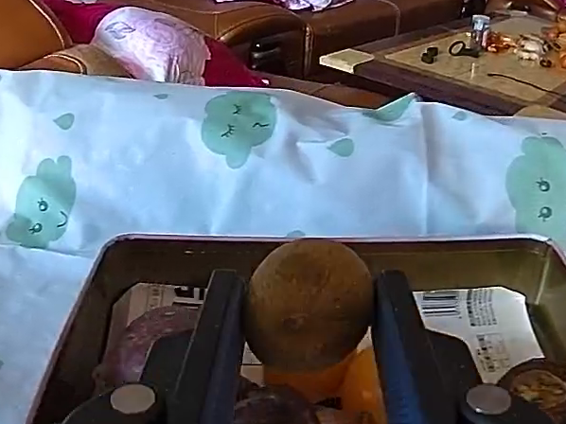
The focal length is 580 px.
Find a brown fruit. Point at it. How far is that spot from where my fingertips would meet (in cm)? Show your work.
Where the fingertips would meet: pixel (307, 298), depth ~ 12.9 cm
Brown fruit: pixel (309, 304), depth ~ 10.8 cm
Ahead = object depth - fingertip depth = 10.8 - 12.9 = -2.1 cm
Right of the fingertips ~ 0.0 cm
Down from the fingertips ~ -0.5 cm
Total distance = sqrt(ahead**2 + right**2 + down**2) = sqrt((-2.1)**2 + 0.0**2 + (-0.5)**2) = 2.2 cm
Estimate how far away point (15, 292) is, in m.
0.263
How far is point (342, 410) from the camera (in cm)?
21.0
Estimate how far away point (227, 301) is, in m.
0.105
